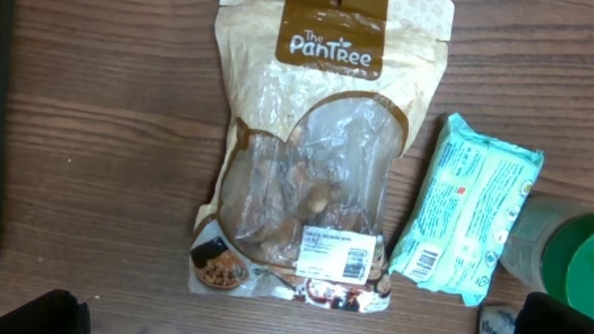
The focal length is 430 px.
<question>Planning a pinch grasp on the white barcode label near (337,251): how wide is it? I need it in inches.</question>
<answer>1.9</answer>
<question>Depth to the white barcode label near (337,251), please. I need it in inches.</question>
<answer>11.2</answer>
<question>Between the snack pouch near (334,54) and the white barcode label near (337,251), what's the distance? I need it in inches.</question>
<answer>5.1</answer>
